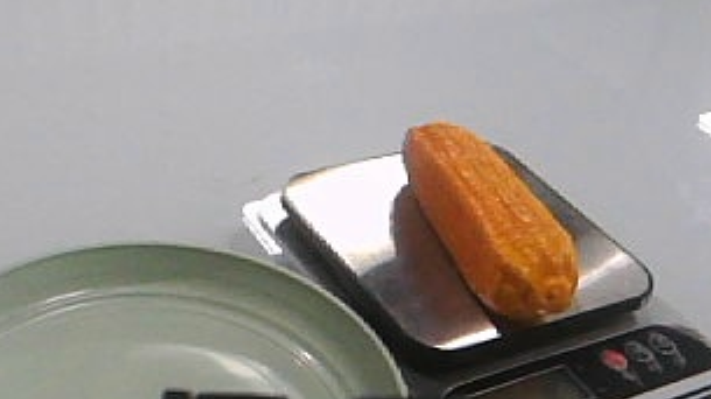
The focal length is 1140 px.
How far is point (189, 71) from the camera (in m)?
0.720
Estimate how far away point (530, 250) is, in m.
0.468
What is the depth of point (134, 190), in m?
0.600
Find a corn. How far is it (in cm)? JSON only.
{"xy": [509, 246], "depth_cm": 47.1}
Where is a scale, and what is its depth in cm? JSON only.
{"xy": [576, 383], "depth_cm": 47.9}
